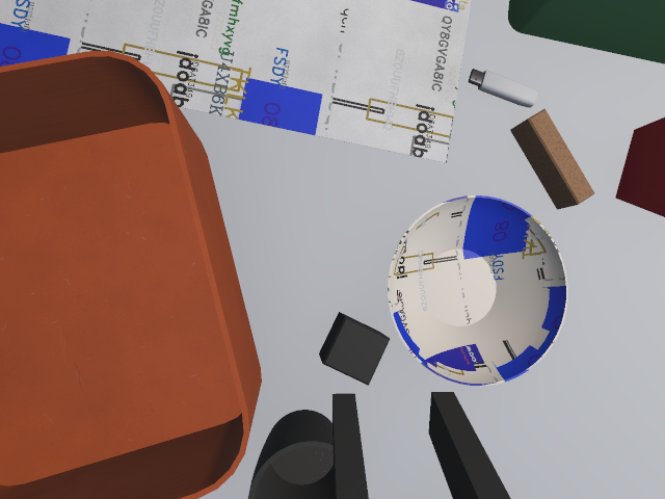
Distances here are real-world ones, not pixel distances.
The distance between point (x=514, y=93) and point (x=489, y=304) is 11.9cm.
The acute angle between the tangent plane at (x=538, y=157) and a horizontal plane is 90 degrees.
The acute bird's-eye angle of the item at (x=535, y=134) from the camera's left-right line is 59 degrees.
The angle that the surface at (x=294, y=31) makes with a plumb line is 90 degrees.
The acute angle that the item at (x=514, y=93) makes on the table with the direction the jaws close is 18 degrees.
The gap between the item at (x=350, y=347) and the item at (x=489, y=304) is 0.5cm.
